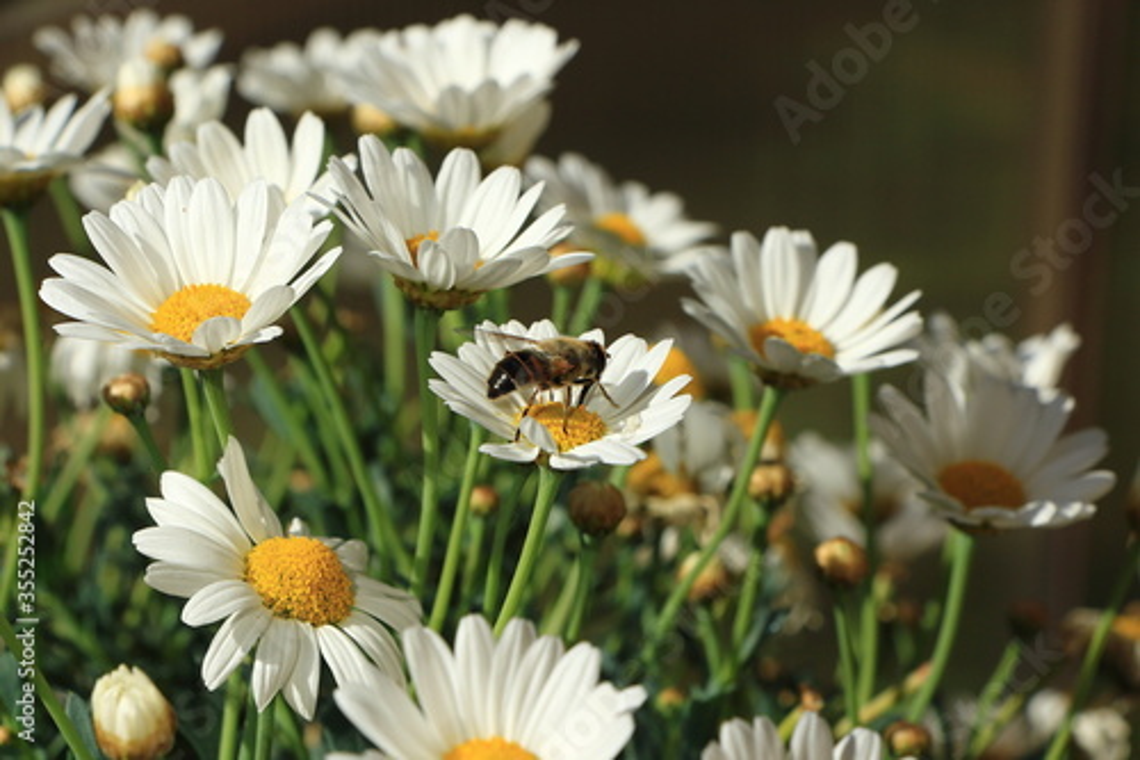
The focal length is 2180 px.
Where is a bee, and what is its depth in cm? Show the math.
Location: (550, 368)
Endpoints: (491, 370), (605, 368)
Size in pixels = sqrt((605 - 491)^2 + (370 - 368)^2) = 114 px
Actual size: about 1.4 cm
Distance = focal length * actual size / size in pixels = 2180 * 1.4 / 114 = 26.8 cm
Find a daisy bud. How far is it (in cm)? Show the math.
Location: (142, 96)
Endpoints: (133, 60), (153, 131)
Size in pixels = sqrt((153 - 133)^2 + (131 - 60)^2) = 74 px
Actual size: about 1.1 cm
Distance = focal length * actual size / size in pixels = 2180 * 1.1 / 74 = 32.4 cm
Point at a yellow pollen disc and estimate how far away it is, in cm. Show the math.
Location: (299, 580)
Endpoints: (249, 553), (352, 608)
Size in pixels = sqrt((352 - 249)^2 + (608 - 553)^2) = 117 px
Actual size: about 1.3 cm
Distance = focal length * actual size / size in pixels = 2180 * 1.3 / 117 = 24.2 cm
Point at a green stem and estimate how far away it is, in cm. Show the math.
Location: (869, 539)
Endpoints: (862, 375), (869, 697)
Size in pixels = sqrt((869 - 862)^2 + (697 - 375)^2) = 322 px
Actual size: about 4.7 cm
Distance = focal length * actual size / size in pixels = 2180 * 4.7 / 322 = 31.8 cm
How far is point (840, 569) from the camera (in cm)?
30.4
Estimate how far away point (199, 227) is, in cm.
26.7
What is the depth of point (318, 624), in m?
0.251
